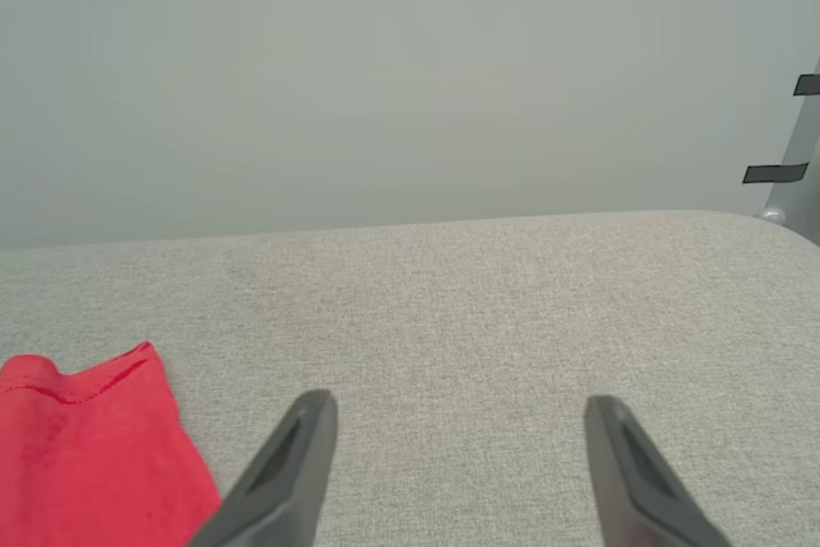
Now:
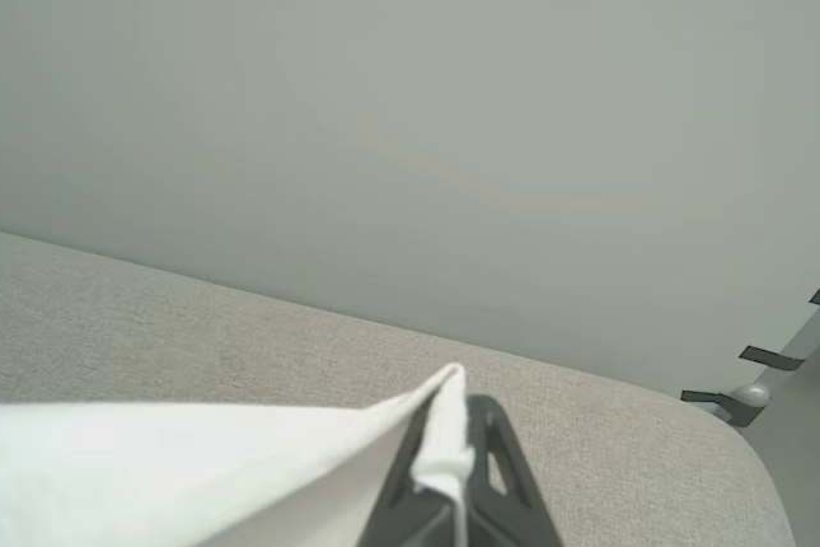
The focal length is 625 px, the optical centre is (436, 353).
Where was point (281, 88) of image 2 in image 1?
[210, 43]
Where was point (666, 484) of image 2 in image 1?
[723, 258]
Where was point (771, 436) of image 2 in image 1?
hidden
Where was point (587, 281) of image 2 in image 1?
[569, 150]
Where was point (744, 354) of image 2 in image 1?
[747, 177]
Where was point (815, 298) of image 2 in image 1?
[798, 88]
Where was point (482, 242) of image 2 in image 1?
[453, 143]
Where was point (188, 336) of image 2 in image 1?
[189, 265]
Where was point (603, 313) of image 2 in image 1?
[594, 181]
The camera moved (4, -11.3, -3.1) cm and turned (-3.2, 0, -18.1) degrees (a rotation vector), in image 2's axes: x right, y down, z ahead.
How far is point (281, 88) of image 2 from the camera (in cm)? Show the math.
Match in image 1: (210, 43)
Lens distortion: small
Without the rotation = (210, 43) rotated by (3.2, 0, 18.1) degrees = (319, -59)
Disparity in y = -59 - 88 = -147 px
Pixels from centre = -59 - 353 = -412 px
Depth = (focal length * move down - pixels from centre * move ahead) / disparity = (625 * (-11.3) - (-412) * (-3.1)) / (-147) = (-7062.5 - 1277.2) / (-147) = -8339.7 / (-147) = 56.7 cm
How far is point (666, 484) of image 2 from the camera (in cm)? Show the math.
Match in image 1: (723, 258)
Lens distortion: small
Without the rotation = (723, 258) rotated by (3.2, 0, 18.1) degrees = (746, 317)
Disparity in y = 317 - 484 = -167 px
Pixels from centre = 317 - 353 = -36 px
Depth = (focal length * move down - pixels from centre * move ahead) / disparity = (625 * (-11.3) - (-36) * (-3.1)) / (-167) = (-7062.5 - 111.6) / (-167) = -7174.1 / (-167) = 43.0 cm
